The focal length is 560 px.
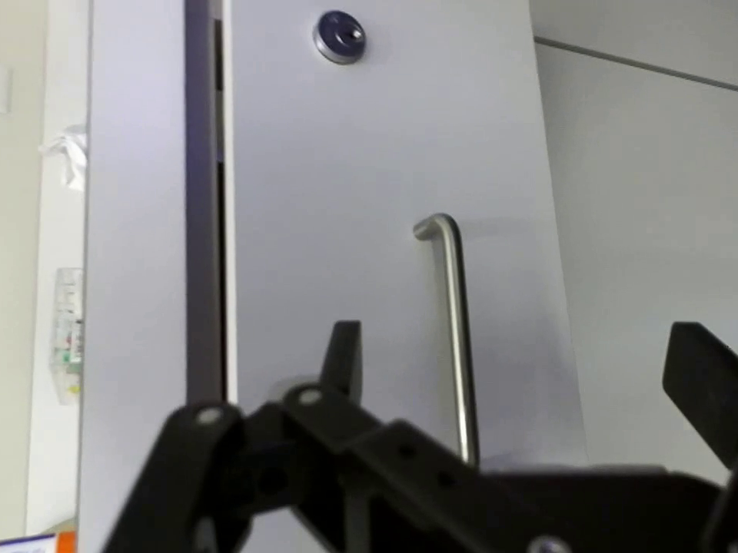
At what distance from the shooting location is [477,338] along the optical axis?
23.8cm

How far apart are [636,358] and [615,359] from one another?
1.9 centimetres

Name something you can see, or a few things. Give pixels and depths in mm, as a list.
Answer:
- handle (458,323): 206 mm

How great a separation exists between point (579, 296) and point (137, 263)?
25.3cm

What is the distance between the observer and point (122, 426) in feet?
0.731

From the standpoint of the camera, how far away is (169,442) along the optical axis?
0.102 metres

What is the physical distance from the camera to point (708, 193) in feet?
1.350

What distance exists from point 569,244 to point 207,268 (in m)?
0.225

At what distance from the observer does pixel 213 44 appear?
27.0 centimetres

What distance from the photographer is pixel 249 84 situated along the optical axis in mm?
227

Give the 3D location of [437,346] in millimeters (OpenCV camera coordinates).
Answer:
(28, 29, 233)

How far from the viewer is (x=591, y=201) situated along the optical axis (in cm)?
36.7

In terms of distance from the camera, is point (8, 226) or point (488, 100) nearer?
point (488, 100)

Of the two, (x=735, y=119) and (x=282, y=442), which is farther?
(x=735, y=119)

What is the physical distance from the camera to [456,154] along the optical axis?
25.7cm

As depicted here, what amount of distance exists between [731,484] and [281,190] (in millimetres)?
180

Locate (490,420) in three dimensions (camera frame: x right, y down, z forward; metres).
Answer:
(0.051, 0.060, 0.232)

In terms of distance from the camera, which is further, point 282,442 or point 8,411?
point 8,411
